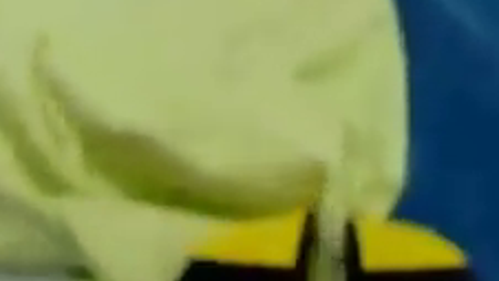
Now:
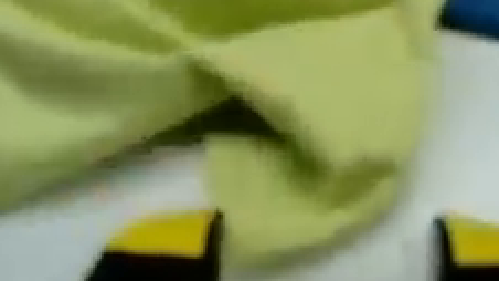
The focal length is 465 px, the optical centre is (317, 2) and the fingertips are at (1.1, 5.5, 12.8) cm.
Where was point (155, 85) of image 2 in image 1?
[36, 225]
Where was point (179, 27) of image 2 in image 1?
[82, 165]
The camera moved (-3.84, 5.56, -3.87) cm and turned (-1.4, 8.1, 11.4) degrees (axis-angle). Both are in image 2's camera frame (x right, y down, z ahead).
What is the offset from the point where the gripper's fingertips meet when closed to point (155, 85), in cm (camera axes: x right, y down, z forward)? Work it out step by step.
Same point in image 1: (36, 225)
Lens distortion: too large to triangulate
Depth ≈ 14.7 cm
Right of the camera ≈ -5.4 cm
Down from the camera ≈ 2.7 cm
From the fingertips = (right, down, depth) - fingertips = (-5.4, 2.7, 14.7) - (1.1, 5.5, 12.8) = (-6.5, -2.8, 1.9) cm
Would the fingertips close on that exact spot? no
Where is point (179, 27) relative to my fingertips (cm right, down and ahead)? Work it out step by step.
Same point in image 1: (82, 165)
Lens distortion: too large to triangulate
Depth ≈ 16.5 cm
Right of the camera ≈ -5.1 cm
Down from the camera ≈ 0.9 cm
From the fingertips = (right, down, depth) - fingertips = (-5.1, 0.9, 16.5) - (1.1, 5.5, 12.8) = (-6.2, -4.6, 3.7) cm
Would the fingertips close on that exact spot? no
